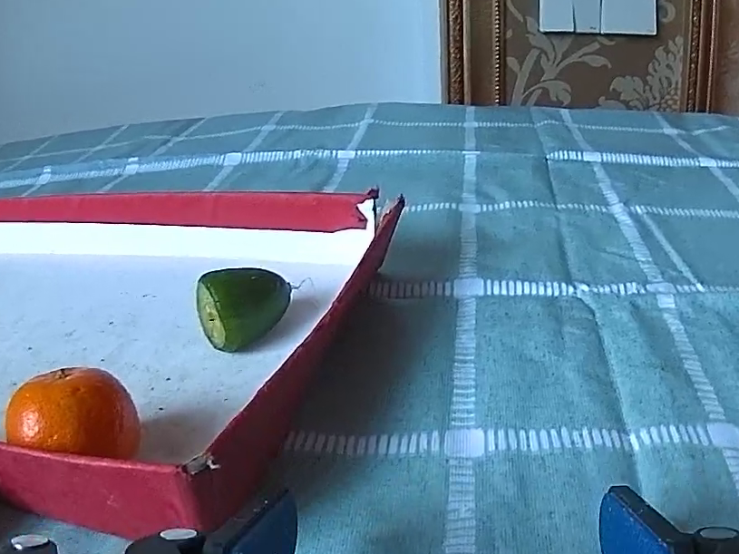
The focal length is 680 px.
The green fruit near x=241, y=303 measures 3.5 cm across.
